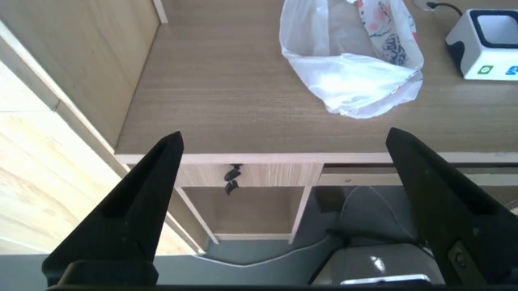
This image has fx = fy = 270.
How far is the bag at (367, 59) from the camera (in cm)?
39.2
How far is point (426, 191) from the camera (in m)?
0.101
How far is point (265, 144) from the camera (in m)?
0.388
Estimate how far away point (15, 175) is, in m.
0.400
